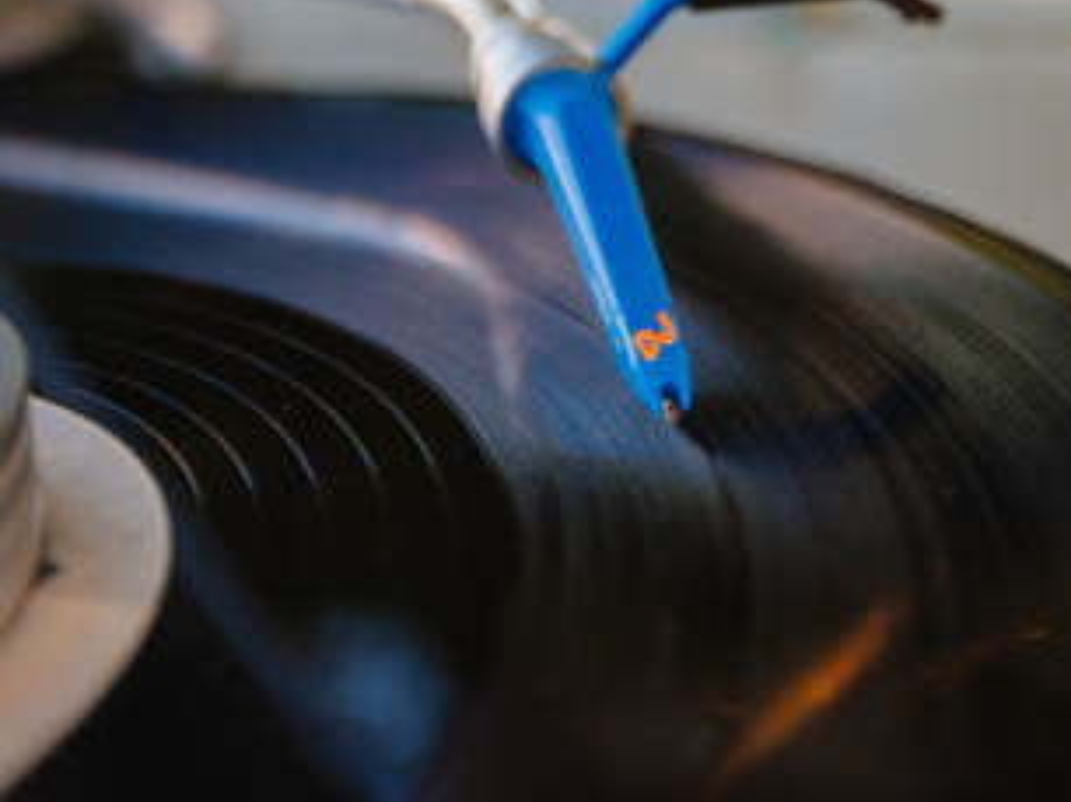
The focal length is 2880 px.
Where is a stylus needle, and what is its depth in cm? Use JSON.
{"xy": [603, 225], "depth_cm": 40.5}
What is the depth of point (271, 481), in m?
0.384
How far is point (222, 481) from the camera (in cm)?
38.4
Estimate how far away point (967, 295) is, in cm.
43.1
